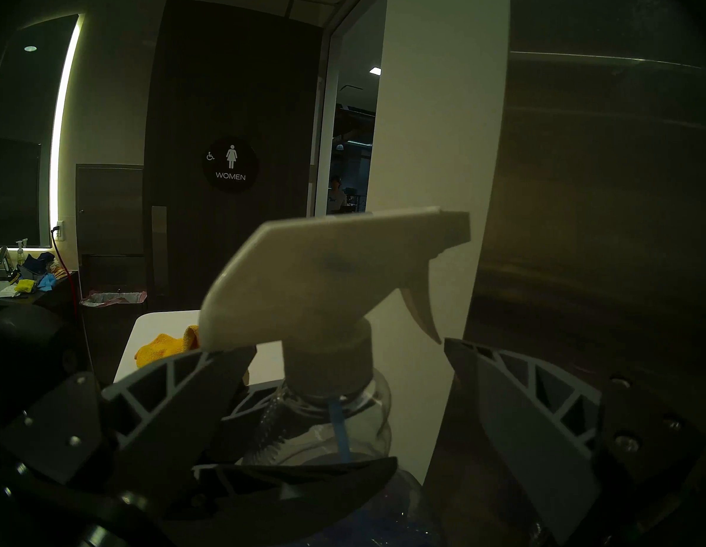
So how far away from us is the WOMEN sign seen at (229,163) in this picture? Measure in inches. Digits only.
59.6

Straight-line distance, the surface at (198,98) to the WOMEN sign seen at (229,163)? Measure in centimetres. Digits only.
37.1

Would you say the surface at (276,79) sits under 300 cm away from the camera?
Yes.

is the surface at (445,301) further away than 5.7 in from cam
Yes.

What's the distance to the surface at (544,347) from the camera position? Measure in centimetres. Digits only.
15.6

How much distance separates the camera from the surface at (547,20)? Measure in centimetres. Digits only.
13.3

